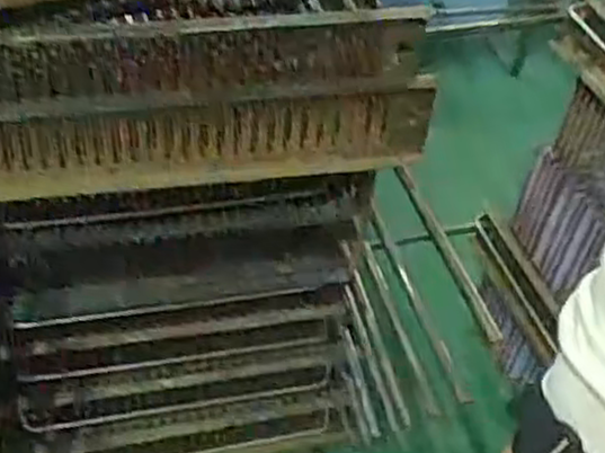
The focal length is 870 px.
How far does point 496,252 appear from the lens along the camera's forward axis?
1283 millimetres

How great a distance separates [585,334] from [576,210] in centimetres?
81.5

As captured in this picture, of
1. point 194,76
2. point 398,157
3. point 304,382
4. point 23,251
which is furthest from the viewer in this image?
point 304,382

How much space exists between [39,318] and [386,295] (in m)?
0.393

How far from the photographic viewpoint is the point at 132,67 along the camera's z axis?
27.13 inches

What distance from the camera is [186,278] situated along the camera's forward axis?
3.086 feet

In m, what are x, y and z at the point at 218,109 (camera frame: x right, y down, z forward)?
(-0.071, -0.097, 0.720)

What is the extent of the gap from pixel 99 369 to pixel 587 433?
0.661m

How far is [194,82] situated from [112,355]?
374mm

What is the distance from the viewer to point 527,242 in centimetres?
128.3

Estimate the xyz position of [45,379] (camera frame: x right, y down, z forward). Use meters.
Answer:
(-0.273, 0.162, 0.924)

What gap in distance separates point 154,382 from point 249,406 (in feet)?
0.374

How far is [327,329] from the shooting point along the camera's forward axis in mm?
1012

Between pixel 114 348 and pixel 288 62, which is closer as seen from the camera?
pixel 288 62

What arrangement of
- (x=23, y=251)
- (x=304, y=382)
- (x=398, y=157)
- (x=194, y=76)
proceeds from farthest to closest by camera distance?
(x=304, y=382) > (x=23, y=251) > (x=398, y=157) > (x=194, y=76)

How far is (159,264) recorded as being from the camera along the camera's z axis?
92.6 cm

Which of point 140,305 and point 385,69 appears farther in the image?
point 140,305

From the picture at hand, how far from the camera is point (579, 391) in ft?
1.264

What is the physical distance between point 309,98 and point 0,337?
42.0 cm

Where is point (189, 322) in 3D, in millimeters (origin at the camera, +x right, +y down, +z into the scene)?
(-125, 107, 964)

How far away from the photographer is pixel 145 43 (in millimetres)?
677

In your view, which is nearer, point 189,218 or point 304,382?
point 189,218

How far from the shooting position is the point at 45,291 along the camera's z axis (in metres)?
0.894
